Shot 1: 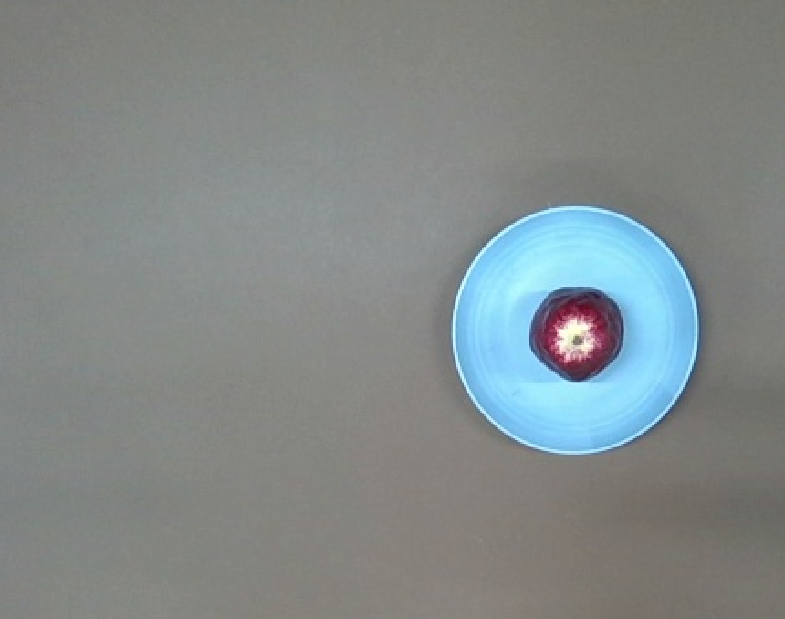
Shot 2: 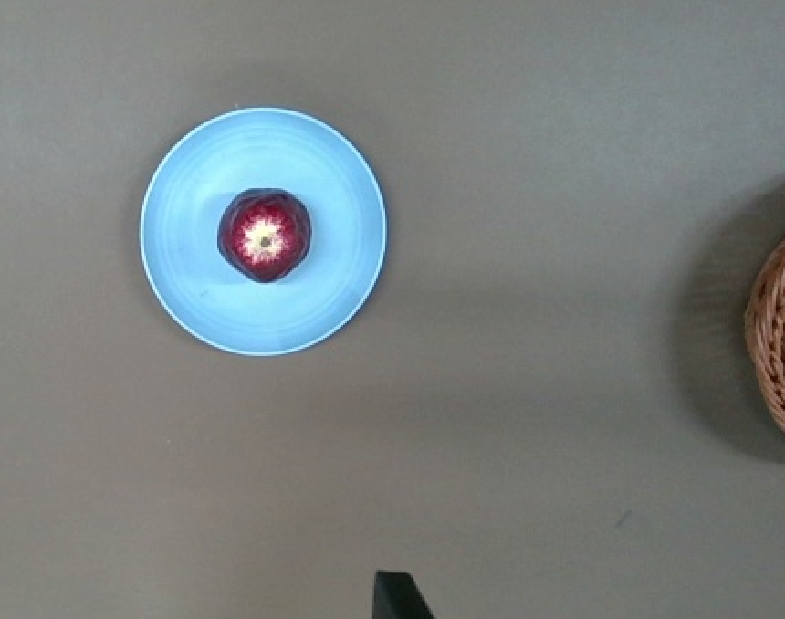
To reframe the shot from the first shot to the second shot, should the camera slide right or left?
Right
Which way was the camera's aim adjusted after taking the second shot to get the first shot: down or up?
Up
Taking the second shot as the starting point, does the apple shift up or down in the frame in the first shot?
Down
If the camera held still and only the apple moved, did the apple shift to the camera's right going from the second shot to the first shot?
Yes
